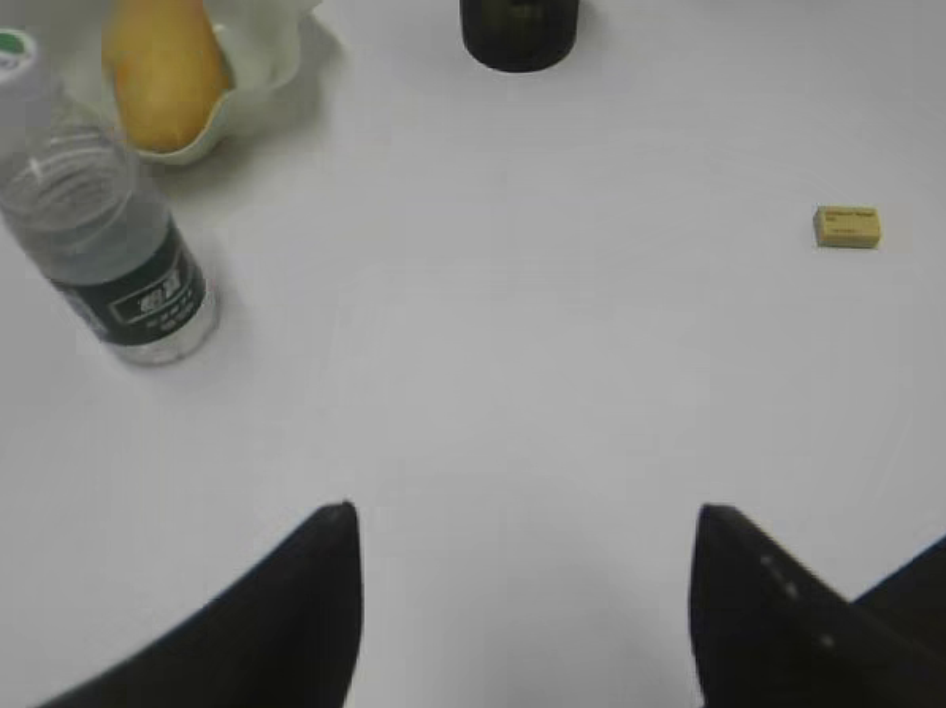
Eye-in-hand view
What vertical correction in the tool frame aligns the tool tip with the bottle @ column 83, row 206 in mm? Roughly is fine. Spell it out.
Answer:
up by eighteen millimetres
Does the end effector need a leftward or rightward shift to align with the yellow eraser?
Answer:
right
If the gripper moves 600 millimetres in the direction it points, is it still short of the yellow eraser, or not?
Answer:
no
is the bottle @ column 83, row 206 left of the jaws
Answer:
yes
